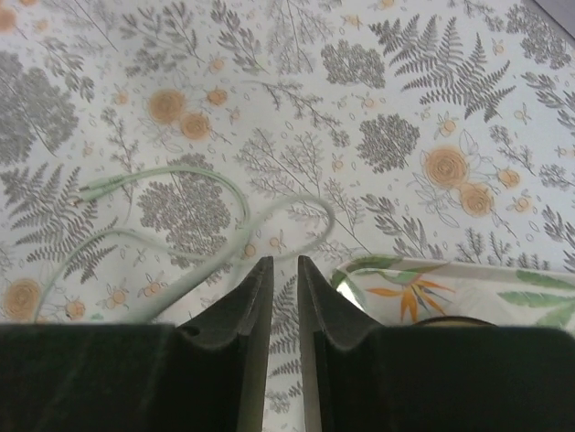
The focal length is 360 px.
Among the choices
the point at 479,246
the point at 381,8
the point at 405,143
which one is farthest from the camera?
the point at 381,8

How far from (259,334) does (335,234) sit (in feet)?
0.842

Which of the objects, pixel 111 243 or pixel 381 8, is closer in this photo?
pixel 111 243

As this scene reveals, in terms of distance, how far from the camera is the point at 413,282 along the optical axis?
31.5cm

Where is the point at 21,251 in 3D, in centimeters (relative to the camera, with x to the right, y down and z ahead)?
(-26.7, 3.5, 35.7)

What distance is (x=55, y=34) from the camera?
411 mm

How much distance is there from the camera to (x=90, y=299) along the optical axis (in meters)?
0.341

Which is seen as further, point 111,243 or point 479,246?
point 111,243

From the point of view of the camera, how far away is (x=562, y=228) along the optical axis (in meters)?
0.318

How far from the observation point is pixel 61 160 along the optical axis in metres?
0.375

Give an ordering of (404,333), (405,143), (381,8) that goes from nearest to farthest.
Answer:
(404,333) → (405,143) → (381,8)

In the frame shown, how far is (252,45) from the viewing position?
38.5 centimetres

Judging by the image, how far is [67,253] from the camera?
0.352 m

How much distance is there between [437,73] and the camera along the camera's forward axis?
14.19 inches

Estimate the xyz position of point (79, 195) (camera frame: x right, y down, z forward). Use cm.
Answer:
(-21.2, -2.1, 36.5)

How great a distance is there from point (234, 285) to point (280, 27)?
10.89 inches

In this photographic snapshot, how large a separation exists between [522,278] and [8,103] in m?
0.548

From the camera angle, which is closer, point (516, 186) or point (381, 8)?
point (516, 186)

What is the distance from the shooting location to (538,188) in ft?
1.075

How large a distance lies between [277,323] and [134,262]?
14.9 cm

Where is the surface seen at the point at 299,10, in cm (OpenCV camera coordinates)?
(1.3, -22.3, 39.0)

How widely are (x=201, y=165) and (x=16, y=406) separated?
34.3 cm

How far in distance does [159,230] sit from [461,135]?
0.306 m
